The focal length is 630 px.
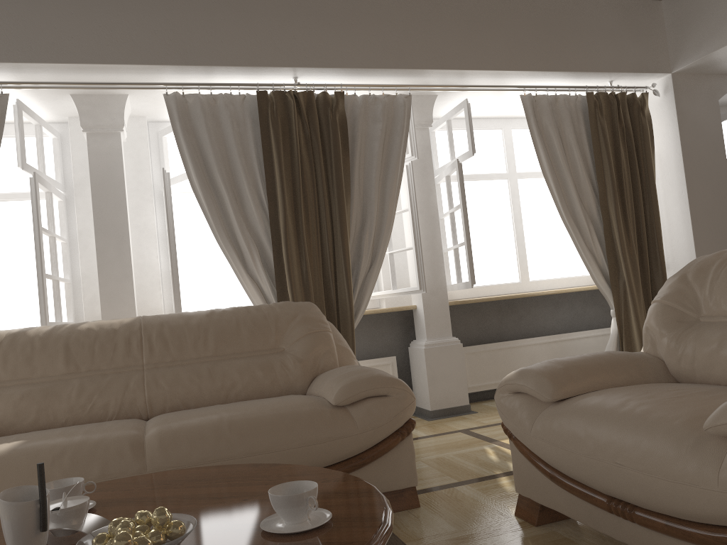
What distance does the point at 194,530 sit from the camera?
134cm

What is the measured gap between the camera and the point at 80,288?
14.0ft

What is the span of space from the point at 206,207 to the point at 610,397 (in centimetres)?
258

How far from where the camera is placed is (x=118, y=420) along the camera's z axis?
8.37 ft

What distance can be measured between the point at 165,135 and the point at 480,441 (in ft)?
9.67

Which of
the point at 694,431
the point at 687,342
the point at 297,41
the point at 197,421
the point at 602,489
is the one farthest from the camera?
the point at 297,41

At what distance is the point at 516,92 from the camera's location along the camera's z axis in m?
4.71

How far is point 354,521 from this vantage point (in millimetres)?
1294

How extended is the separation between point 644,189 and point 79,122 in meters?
4.02

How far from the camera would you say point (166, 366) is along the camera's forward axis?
2.84 m

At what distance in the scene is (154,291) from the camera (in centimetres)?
429

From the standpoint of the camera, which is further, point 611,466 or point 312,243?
point 312,243

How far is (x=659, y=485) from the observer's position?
5.15 ft

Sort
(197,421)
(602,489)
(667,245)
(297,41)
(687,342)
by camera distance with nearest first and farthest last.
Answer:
(602,489) → (687,342) → (197,421) → (297,41) → (667,245)

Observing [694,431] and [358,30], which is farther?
[358,30]

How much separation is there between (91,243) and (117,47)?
1348mm

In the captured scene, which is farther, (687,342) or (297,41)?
(297,41)

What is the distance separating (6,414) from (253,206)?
176cm

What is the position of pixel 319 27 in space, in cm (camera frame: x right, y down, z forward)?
(-27, -150, 385)

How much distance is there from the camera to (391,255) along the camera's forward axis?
15.0ft

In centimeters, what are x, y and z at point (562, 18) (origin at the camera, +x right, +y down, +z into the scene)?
(139, -177, 439)

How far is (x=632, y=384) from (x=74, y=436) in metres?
1.99

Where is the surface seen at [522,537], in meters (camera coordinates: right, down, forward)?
(0.54, 0.89, 2.12)
